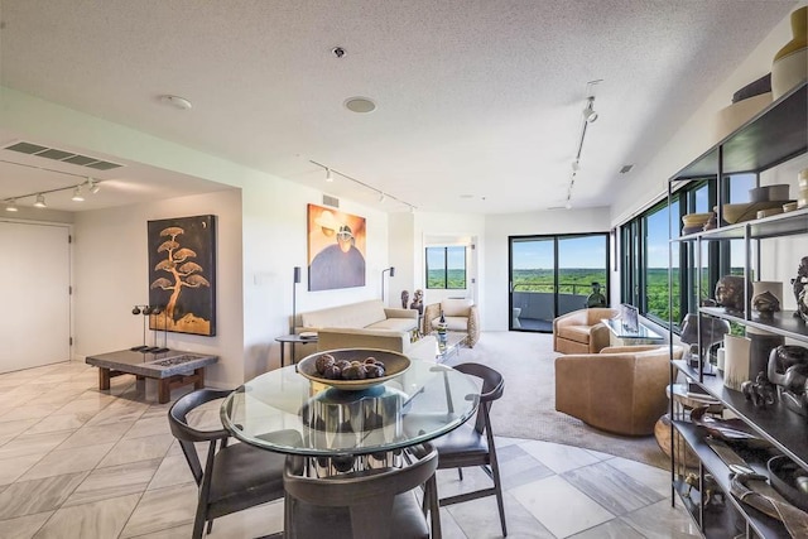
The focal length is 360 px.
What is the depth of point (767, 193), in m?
1.483
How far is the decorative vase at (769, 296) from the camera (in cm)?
141.4
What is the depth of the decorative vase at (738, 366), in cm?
154.6
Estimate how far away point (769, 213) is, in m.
1.347
